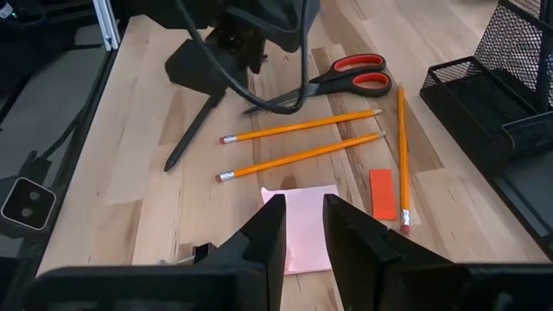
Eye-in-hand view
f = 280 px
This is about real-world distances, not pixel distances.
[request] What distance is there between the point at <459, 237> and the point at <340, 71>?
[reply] ~9.0 inches.
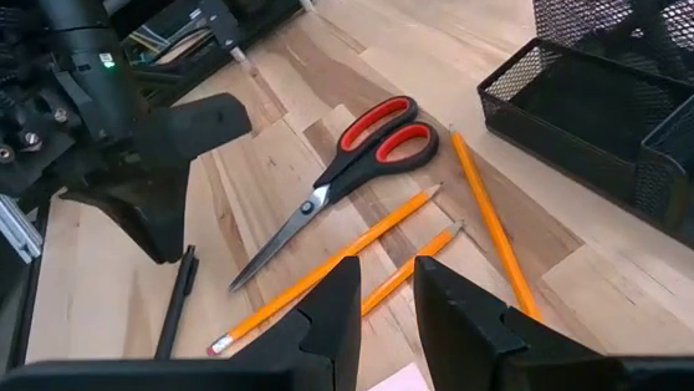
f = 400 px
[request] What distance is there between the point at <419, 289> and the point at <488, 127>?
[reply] ~8.0 inches.
